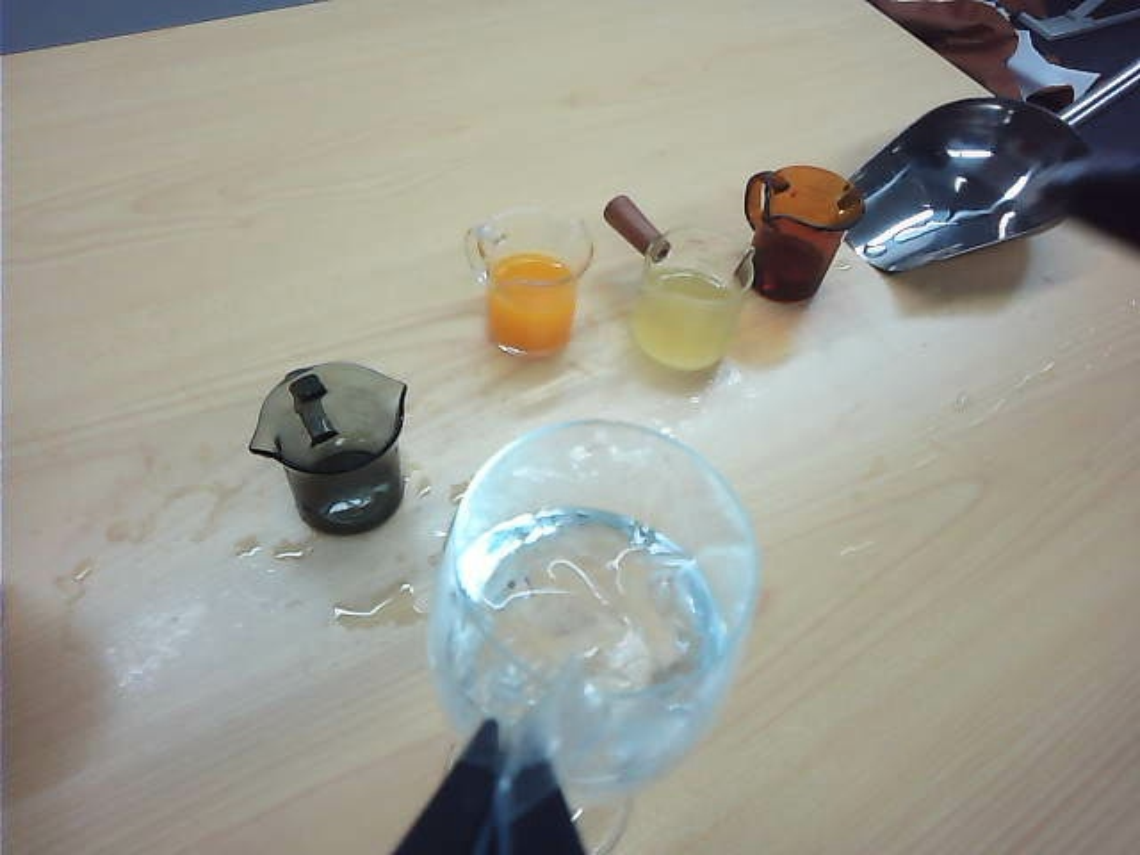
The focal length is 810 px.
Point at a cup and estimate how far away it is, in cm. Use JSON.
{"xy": [332, 446], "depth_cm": 35.0}
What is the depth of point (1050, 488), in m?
0.445
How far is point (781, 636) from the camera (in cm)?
37.5
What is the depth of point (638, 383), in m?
0.455
